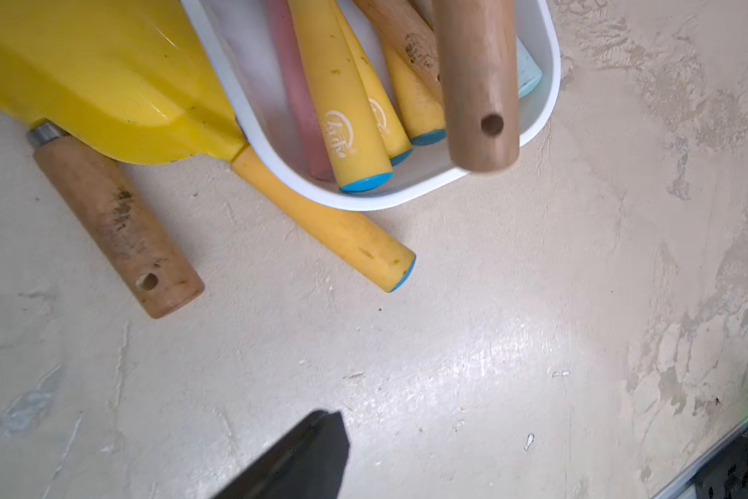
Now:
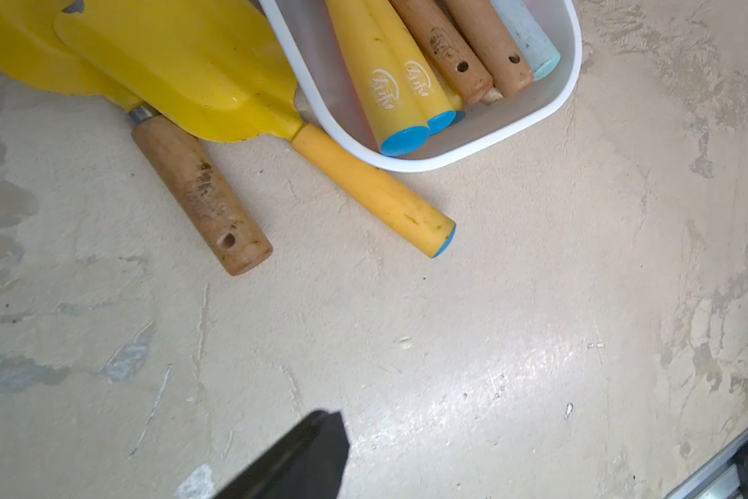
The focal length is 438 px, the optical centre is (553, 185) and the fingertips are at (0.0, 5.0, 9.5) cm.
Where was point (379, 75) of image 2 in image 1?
[333, 117]
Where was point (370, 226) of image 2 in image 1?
[321, 254]
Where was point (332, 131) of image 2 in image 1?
[272, 167]
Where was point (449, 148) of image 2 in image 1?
[412, 179]
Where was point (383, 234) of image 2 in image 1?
[335, 263]
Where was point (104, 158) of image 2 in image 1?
[1, 180]
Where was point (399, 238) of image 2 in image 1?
[353, 270]
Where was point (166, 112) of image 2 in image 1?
[75, 132]
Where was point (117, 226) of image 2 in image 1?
[18, 258]
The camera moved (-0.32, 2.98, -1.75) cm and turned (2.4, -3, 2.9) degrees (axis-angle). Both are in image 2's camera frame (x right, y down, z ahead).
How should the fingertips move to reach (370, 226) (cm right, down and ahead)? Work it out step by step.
Match in image 1: (321, 254)
Lens distortion: small
Without the rotation = (321, 254) rotated by (-2.4, 3, -2.9) degrees = (352, 282)
Shift in y = 282 − 226 = 56 px
Pixels from centre = 282 − 185 = 97 px
Depth = (focal length × move down − pixels from centre × move ahead) ÷ shift = (438 × 2.98 − 97 × (-1.75)) ÷ 56 = (1305.24 − (-169.75)) ÷ 56 = 1474.99 ÷ 56 = 26.3 cm
Right of the camera ≈ -11.0 cm
Down from the camera ≈ 2.3 cm
Offset = (right, down, depth) − fingertips = (-11.0, 2.3, 26.3) − (0.0, 5.0, 9.5) = (-11.0, -2.7, 16.8) cm
If I closed now, would that point be between the fingertips? no
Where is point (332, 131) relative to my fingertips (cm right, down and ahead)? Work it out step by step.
Match in image 1: (272, 167)
Lens distortion: small
Without the rotation = (272, 167) rotated by (-2.4, 3, -2.9) degrees = (303, 199)
Shift in y = 199 − 131 = 68 px
Pixels from centre = 199 − 185 = 14 px
Depth = (focal length × move down − pixels from centre × move ahead) ÷ shift = (438 × 2.98 − 14 × (-1.75)) ÷ 68 = (1305.24 − (-24.5)) ÷ 68 = 1329.74 ÷ 68 = 19.6 cm
Right of the camera ≈ -9.9 cm
Down from the camera ≈ -2.2 cm
Offset = (right, down, depth) − fingertips = (-9.9, -2.2, 19.6) − (0.0, 5.0, 9.5) = (-9.9, -7.2, 10.1) cm
If I closed now, would that point be between the fingertips? no
